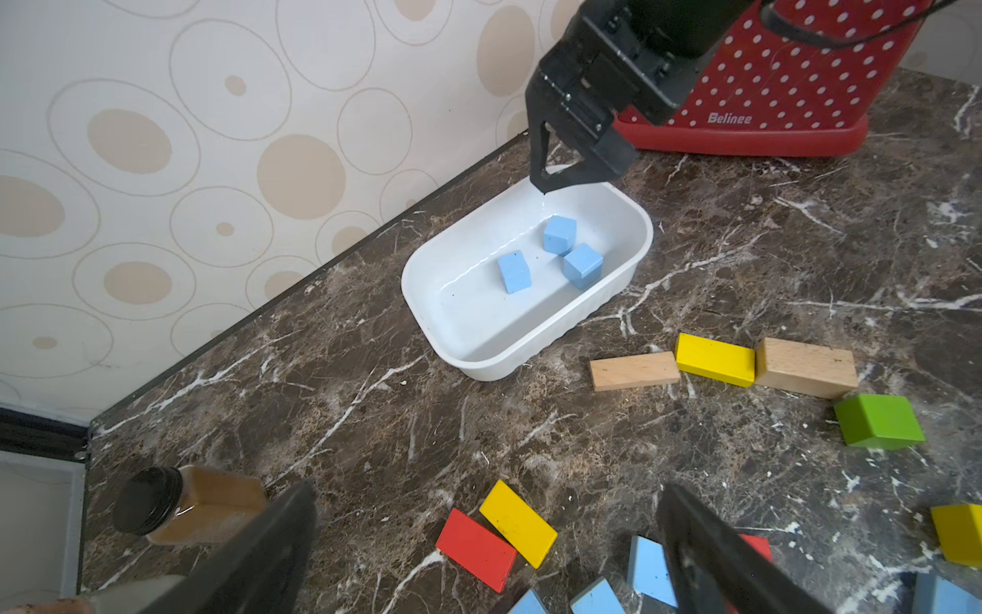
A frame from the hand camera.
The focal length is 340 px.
1. What's the along-axis gap between the gripper tips and the blue cube at (581, 263)?
A: 4.9 inches
B: 7.4 inches
C: 11.2 inches
D: 3.2 inches
C
2. Along the gripper's forward direction, how far do the fingertips have left to the white tub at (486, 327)?
A: 15.7 inches
B: 10.7 inches
B
3. So if I just push forward from here, do I pass within 2 inches of the white tub?
A: Yes
B: No
B
4. How far must the arm move sideways so the gripper is aligned with the blue cube at (581, 263)?
A: 3.9 inches left
B: 3.9 inches right
B
